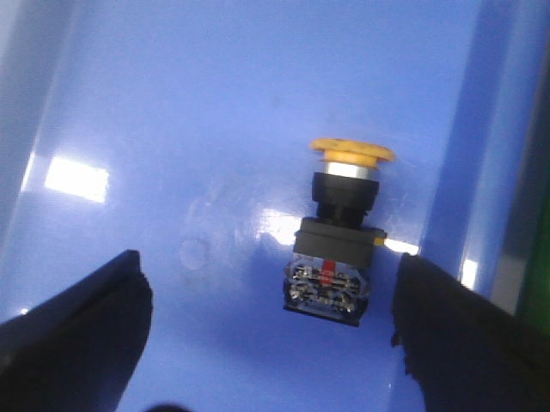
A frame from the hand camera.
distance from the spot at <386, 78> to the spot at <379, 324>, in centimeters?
12.1 cm
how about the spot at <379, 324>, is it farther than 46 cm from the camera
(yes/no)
No
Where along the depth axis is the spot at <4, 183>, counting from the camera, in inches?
8.9 in
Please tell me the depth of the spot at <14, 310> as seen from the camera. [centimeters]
22.6 cm
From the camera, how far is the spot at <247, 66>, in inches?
8.7 in
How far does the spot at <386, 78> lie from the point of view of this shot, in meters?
0.215 m
